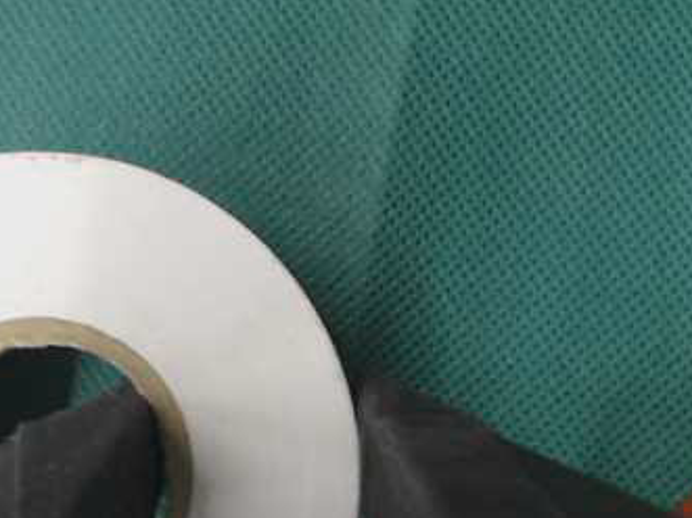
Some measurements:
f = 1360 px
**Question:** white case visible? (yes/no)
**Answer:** no

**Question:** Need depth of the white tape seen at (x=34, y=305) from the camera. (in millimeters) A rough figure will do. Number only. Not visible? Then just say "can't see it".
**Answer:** 155

